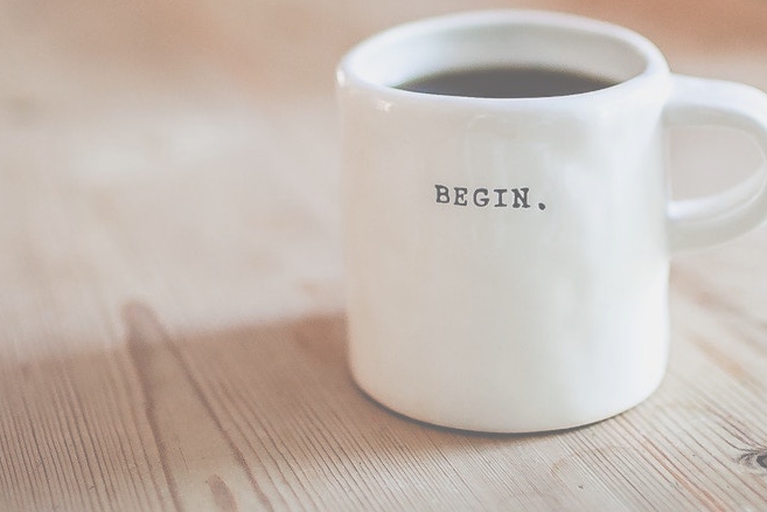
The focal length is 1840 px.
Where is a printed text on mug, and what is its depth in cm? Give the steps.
Position in the image: (486, 198)
Endpoints: (436, 195), (546, 207)
Size in the image = √((546 - 436)² + (207 - 195)²) = 111 px
Real size ≈ 2.8 cm
Distance from the camera = focal length · real size / size in the image = 1840 · 2.8 / 111 = 46.4 cm
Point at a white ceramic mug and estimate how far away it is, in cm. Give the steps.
Position in the image: (528, 219)
Endpoints: (374, 395), (663, 61)
Size in the image = √((663 - 374)² + (395 - 61)²) = 442 px
Real size ≈ 11.4 cm
Distance from the camera = focal length · real size / size in the image = 1840 · 11.4 / 442 = 47.5 cm
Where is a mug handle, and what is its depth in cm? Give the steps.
Position in the image: (745, 193)
Endpoints: (726, 241), (734, 82)
Size in the image = √((734 - 726)² + (241 - 82)²) = 159 px
Real size ≈ 4.1 cm
Distance from the camera = focal length · real size / size in the image = 1840 · 4.1 / 159 = 47.4 cm
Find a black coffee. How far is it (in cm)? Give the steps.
Position in the image: (506, 82)
Endpoints: (398, 87), (615, 82)
Size in the image = √((615 - 398)² + (87 - 82)²) = 217 px
Real size ≈ 6.0 cm
Distance from the camera = focal length · real size / size in the image = 1840 · 6.0 / 217 = 50.9 cm
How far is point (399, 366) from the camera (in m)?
0.485
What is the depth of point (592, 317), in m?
0.471
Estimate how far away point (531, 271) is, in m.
0.464
